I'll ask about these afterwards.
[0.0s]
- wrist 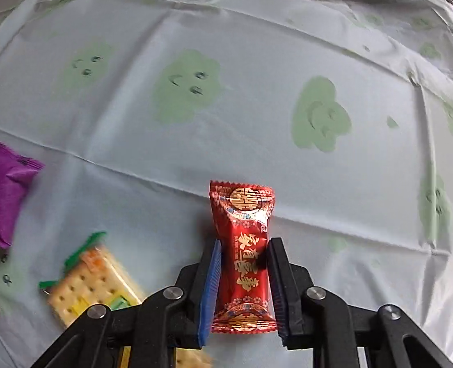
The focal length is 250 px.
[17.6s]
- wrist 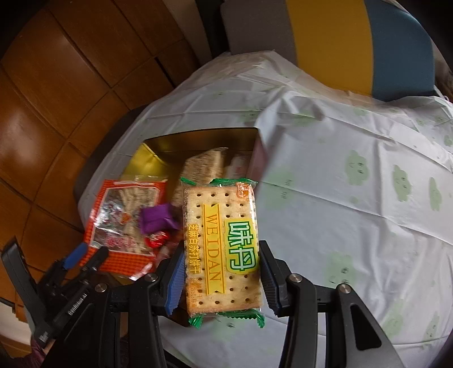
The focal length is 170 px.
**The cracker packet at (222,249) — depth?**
Close to 10.3 centimetres.

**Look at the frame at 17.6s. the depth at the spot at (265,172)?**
Roughly 25.5 centimetres.

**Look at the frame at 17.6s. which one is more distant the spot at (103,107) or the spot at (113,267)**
Farther: the spot at (103,107)

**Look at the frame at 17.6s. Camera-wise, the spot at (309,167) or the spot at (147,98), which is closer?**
It's the spot at (309,167).

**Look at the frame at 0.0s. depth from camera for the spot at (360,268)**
Maybe 13.8 centimetres.

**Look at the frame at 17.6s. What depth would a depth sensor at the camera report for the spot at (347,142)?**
22.9 centimetres, roughly.

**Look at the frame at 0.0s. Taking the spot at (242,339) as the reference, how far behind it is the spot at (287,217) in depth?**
Close to 2.4 centimetres.

